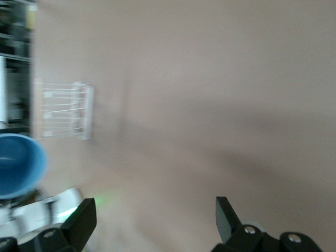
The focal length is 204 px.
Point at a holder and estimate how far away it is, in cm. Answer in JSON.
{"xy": [63, 110], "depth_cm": 100.9}
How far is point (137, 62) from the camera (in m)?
0.651
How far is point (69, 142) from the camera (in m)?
1.043
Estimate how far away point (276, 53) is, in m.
0.390
